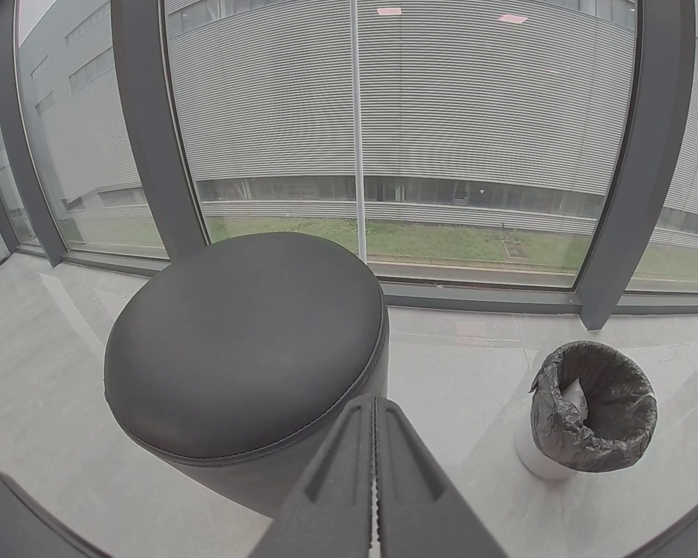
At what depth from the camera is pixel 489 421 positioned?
0.549 m

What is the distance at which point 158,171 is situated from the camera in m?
0.741

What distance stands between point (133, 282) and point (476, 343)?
145.3 centimetres

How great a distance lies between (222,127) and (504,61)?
83.5 cm

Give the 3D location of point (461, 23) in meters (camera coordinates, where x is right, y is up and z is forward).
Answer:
(0.263, 0.618, 0.452)

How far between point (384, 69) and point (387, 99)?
0.259ft

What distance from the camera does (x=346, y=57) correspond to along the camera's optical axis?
564 millimetres

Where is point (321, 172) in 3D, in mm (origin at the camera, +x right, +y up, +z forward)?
(-86, 317, 769)

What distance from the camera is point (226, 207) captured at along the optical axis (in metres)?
0.914

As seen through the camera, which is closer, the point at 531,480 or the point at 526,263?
the point at 531,480

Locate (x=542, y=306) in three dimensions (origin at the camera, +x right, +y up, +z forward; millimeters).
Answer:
(634, -100, 763)

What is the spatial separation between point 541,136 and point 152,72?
1.165 metres

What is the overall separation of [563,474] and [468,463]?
20.4 centimetres

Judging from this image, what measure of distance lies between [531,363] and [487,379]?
15.1 cm

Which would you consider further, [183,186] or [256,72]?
[183,186]

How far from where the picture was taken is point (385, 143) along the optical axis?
2.232 ft

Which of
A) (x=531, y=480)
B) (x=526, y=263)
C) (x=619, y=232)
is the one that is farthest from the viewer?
(x=526, y=263)

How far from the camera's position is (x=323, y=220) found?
862mm

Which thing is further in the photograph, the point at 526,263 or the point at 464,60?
the point at 526,263

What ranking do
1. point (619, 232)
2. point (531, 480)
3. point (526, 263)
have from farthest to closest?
point (526, 263) → point (619, 232) → point (531, 480)

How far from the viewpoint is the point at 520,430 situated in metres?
0.497

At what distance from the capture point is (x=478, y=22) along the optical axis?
1.443ft

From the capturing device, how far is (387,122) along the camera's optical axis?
2.117 feet
